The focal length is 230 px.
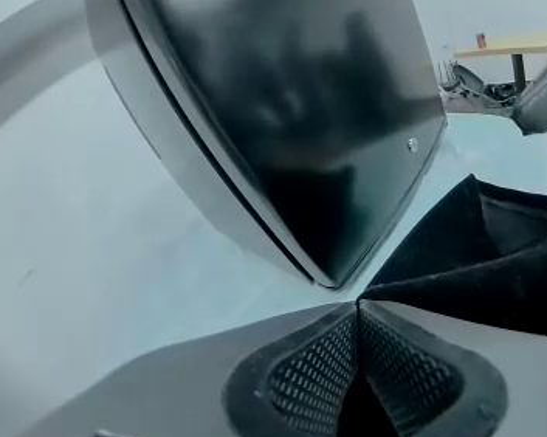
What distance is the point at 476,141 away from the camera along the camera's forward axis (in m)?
0.275

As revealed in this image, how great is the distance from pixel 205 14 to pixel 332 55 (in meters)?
0.113

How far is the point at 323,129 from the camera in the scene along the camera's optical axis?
189 mm

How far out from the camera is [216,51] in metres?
0.138

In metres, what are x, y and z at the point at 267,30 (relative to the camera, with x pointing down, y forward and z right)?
(-0.138, 0.146, -0.015)

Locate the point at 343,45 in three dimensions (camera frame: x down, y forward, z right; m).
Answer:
(-0.164, 0.179, 0.055)

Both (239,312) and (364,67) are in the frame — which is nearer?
(364,67)

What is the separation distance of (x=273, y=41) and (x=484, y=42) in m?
1.527

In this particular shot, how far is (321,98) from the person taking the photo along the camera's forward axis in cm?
18.1

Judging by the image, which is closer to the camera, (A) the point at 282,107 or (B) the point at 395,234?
(A) the point at 282,107

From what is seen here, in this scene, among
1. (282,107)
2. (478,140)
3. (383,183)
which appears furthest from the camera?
(478,140)

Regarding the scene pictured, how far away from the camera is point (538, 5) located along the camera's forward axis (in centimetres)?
59.3

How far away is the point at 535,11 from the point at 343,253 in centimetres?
278.6

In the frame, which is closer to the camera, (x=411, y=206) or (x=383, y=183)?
(x=383, y=183)

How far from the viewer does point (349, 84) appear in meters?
0.192

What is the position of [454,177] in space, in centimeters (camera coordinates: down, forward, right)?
(-5.5, 26.3, 25.7)

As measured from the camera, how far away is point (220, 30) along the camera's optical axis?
0.134m

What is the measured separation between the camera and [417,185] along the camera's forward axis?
0.279m

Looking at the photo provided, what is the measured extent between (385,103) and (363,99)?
0.040 m

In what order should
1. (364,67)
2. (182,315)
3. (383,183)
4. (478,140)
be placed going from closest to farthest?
(364,67) < (383,183) < (478,140) < (182,315)

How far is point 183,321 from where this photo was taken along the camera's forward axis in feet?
1.435

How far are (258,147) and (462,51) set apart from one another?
62.21 inches

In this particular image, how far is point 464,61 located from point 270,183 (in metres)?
2.759
